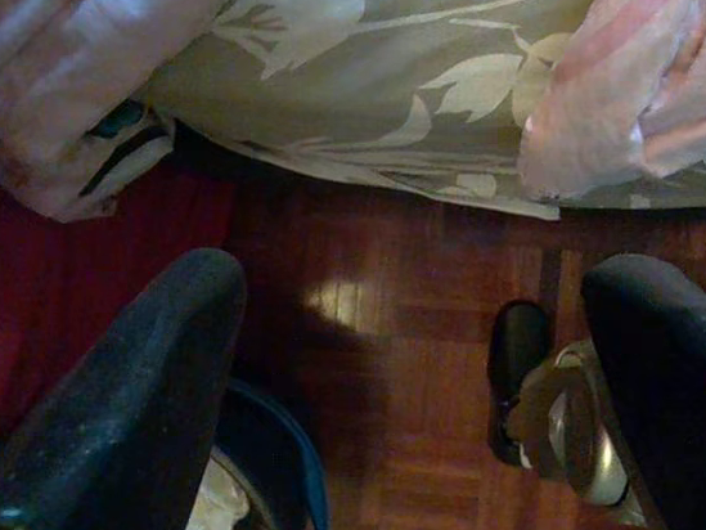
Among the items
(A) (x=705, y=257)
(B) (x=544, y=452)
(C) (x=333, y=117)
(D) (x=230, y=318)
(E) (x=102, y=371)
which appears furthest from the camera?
(A) (x=705, y=257)

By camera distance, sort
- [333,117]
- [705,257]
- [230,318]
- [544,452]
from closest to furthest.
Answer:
[230,318]
[333,117]
[544,452]
[705,257]

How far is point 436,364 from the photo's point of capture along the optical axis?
66.3cm

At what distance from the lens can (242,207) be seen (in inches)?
27.16

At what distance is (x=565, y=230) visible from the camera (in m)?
0.626

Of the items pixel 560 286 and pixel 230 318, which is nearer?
pixel 230 318

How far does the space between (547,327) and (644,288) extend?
59.1cm

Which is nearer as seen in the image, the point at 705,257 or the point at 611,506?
the point at 611,506

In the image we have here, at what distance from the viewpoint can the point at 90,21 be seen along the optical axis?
8.86 inches

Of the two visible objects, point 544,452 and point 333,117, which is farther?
point 544,452

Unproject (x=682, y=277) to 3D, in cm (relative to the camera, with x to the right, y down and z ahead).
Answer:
(5.4, 0.2, 8.3)

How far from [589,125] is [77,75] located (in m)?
0.220

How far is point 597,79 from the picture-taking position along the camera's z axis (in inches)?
7.55

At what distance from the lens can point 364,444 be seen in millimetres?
700

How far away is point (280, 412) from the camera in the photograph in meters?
0.505

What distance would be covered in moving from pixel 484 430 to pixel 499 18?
1.802 feet

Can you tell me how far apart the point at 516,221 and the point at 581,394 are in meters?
0.333

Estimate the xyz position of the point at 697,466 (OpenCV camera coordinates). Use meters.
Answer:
(0.045, 0.026, 0.067)

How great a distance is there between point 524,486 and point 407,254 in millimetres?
331

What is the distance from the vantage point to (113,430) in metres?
0.059

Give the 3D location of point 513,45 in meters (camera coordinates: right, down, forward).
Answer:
(0.072, -0.098, 0.228)

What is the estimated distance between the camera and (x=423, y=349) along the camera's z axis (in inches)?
26.14

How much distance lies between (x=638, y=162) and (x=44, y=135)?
0.268 meters
